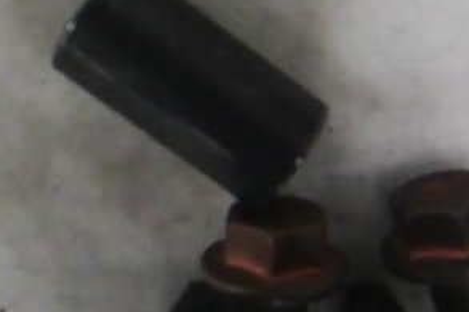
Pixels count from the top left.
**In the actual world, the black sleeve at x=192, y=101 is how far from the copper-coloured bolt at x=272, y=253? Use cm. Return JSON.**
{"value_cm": 2.3}

